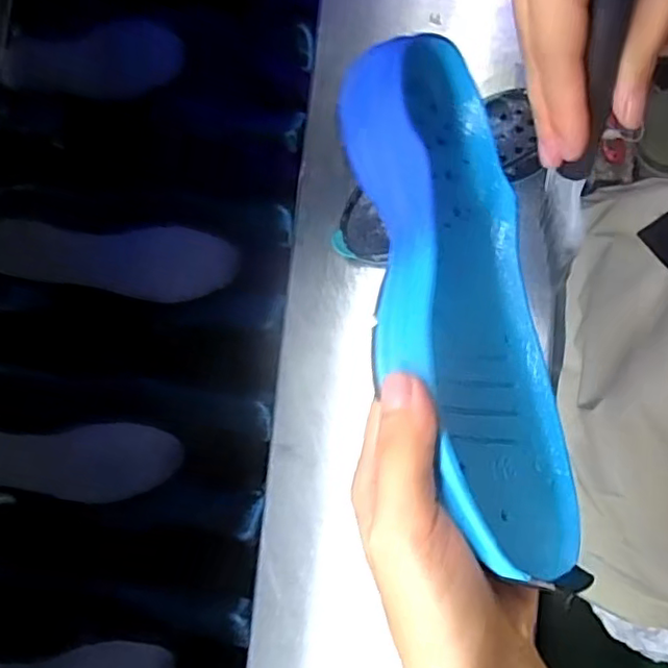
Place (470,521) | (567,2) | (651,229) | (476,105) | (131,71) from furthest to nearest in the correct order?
(131,71), (651,229), (476,105), (470,521), (567,2)

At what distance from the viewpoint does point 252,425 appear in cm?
63.8

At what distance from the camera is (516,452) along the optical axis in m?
0.25

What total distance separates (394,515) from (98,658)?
0.53 metres

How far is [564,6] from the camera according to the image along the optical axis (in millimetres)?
179

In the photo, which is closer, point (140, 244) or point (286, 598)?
point (286, 598)

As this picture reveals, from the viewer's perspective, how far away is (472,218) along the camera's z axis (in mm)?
292

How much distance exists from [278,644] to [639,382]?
36.8cm

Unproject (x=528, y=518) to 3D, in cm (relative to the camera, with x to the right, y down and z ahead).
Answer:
(7.5, 7.0, 23.3)

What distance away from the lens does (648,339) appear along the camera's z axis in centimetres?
40.1

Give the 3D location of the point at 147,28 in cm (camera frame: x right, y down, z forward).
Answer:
(-16.2, -27.8, 60.2)

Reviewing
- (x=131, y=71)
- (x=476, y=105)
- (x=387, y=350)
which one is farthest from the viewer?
(x=131, y=71)

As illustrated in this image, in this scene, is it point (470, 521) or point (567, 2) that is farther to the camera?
point (470, 521)

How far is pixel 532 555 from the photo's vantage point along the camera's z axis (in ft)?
0.72

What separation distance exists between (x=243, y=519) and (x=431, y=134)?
17.34 inches

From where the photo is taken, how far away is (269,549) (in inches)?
22.10

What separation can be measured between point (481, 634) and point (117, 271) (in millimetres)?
523

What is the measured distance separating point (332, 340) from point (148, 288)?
7.81 inches

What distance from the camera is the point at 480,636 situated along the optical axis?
0.20 m

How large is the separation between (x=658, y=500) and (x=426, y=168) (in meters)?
0.29

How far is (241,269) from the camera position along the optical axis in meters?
0.65

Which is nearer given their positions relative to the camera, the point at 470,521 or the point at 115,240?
the point at 470,521

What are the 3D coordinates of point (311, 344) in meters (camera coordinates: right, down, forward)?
(-0.015, 0.008, 0.567)
